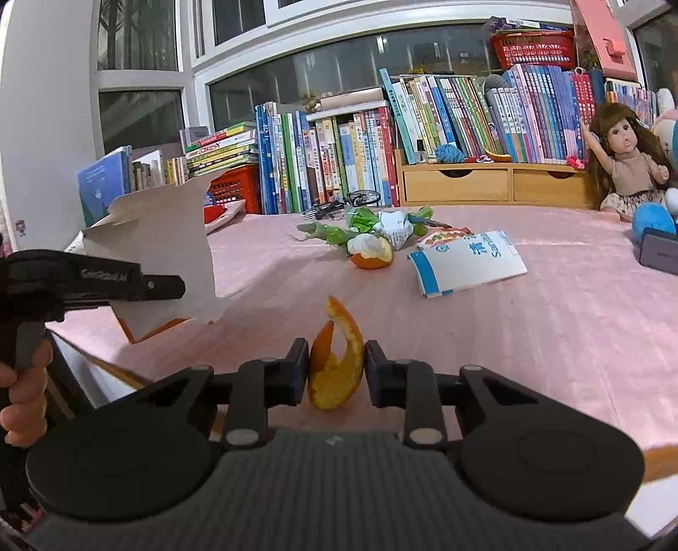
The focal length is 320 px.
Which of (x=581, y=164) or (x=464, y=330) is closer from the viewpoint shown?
(x=464, y=330)

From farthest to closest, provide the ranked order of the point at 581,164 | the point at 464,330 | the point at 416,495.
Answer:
the point at 581,164 > the point at 464,330 > the point at 416,495

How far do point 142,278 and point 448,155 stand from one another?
639mm

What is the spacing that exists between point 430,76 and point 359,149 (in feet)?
0.84

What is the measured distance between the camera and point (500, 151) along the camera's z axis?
2.023 ft

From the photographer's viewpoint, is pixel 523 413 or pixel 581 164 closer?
pixel 523 413

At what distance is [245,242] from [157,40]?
1.01m

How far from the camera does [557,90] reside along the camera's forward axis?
486 millimetres

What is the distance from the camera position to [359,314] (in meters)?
0.26

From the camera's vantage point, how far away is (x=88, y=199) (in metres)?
0.61

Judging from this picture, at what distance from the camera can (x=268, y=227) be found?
643 mm

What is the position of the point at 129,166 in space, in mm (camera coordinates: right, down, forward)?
(-484, -244, 592)

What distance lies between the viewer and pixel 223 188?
814 mm

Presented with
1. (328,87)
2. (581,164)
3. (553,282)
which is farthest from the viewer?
(328,87)

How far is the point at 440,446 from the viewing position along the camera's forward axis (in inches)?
2.10

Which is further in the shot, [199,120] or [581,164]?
[199,120]

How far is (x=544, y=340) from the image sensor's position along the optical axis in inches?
7.20

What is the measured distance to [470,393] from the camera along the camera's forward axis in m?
0.07

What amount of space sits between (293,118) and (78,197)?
62.0 centimetres

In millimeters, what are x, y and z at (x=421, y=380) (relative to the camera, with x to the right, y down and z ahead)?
(23, 30, 81)

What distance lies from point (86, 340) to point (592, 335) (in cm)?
49.0

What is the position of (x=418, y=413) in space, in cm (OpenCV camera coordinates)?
(1.9, 3.2, 6.5)

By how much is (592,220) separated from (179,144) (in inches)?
47.90
